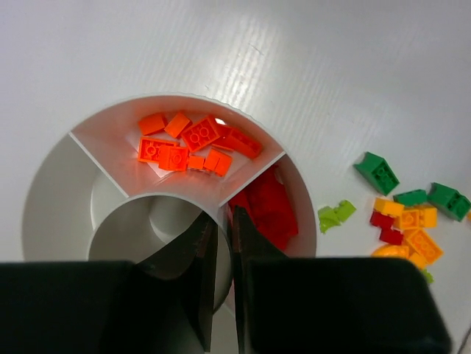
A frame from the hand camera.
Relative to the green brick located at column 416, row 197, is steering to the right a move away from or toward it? toward
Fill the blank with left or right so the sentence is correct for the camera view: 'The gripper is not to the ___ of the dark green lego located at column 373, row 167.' right
